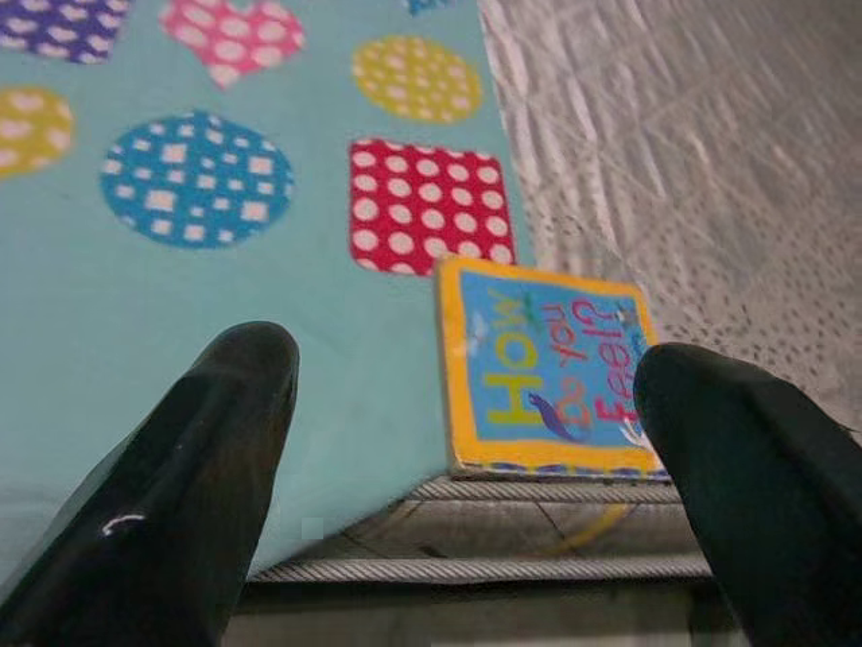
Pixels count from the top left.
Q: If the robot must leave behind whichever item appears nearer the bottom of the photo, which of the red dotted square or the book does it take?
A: the red dotted square
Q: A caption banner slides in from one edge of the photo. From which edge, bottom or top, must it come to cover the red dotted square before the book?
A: top
